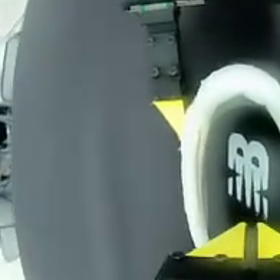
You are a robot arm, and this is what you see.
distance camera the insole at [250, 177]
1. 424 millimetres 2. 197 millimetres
2.

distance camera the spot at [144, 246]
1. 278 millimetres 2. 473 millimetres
1.

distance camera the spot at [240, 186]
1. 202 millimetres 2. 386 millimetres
1.

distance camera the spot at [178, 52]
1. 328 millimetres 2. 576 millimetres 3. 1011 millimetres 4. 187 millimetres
4.

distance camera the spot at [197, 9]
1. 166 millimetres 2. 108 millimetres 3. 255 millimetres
3.

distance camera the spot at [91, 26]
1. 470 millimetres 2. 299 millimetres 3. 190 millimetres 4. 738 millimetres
2.

